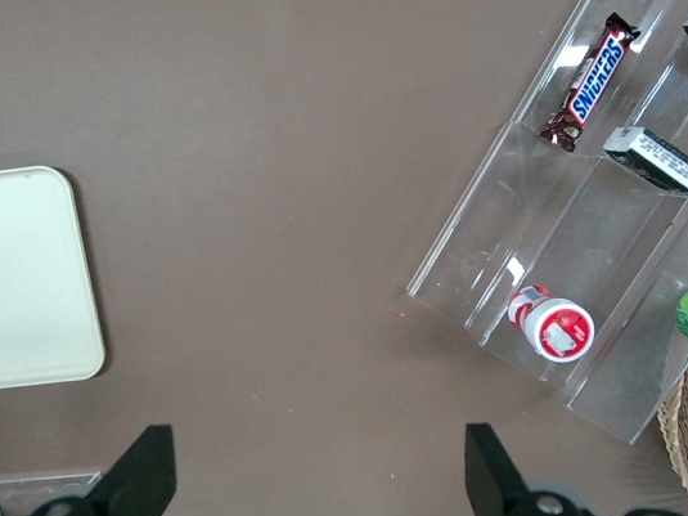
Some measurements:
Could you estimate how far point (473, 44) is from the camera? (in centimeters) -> 55.9 cm
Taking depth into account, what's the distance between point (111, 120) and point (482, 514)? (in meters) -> 0.594 m
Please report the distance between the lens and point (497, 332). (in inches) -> 22.6 in
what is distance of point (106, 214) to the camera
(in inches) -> 23.8 in
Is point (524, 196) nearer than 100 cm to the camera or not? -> Yes
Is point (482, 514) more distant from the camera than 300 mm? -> No
